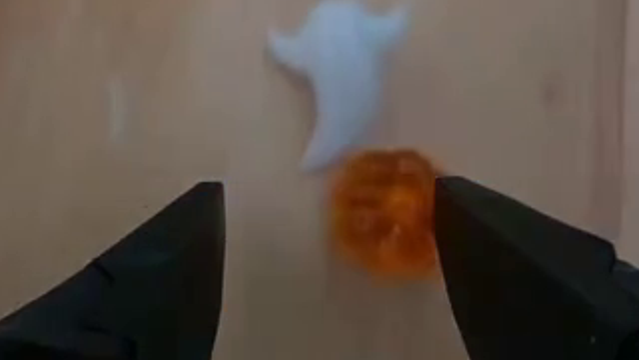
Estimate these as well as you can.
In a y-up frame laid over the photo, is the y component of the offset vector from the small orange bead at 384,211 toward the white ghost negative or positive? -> positive
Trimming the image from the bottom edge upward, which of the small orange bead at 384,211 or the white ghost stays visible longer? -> the white ghost
